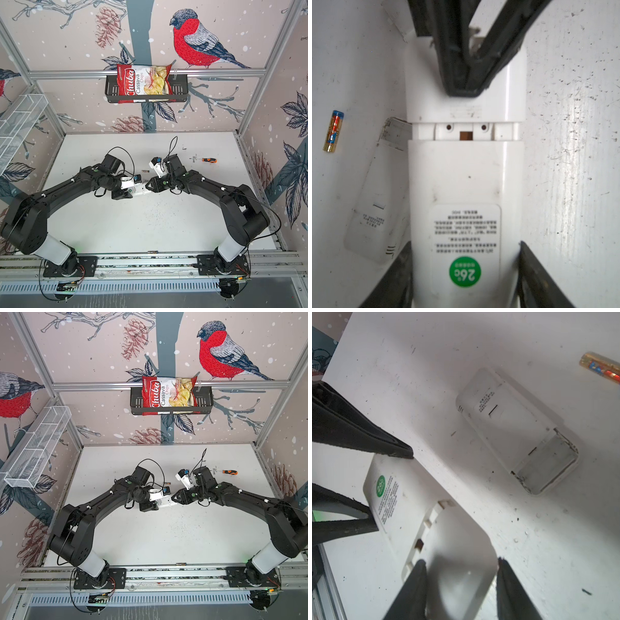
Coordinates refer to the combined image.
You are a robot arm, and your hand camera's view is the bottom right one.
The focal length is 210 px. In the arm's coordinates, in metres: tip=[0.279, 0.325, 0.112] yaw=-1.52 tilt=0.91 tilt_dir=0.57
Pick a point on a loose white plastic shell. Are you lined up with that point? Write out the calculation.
Loose white plastic shell: pixel (516, 431)
Going straight down, the gripper lands at: (460, 569)
Error right in the image: about 0.008 m
Error up in the image: about 0.090 m
Image right, in the arm's axes = (cos(yaw), sin(yaw)) = (cos(-1.52), sin(-1.52)) = (0.051, -0.999)
Image up, in the arm's axes = (-sin(yaw), cos(yaw)) = (0.999, 0.051)
Move = error right * image right + error up * image up = 0.008 * (0.051, -0.999) + 0.090 * (0.999, 0.051) = (0.090, -0.003) m
Goal = tip + move = (0.279, 0.325) + (0.090, -0.003) = (0.369, 0.322) m
Distance to move = sqrt(0.090^2 + (-0.003)^2) = 0.090 m
Lined up (within 0.02 m)? 0.090 >= 0.02, so no
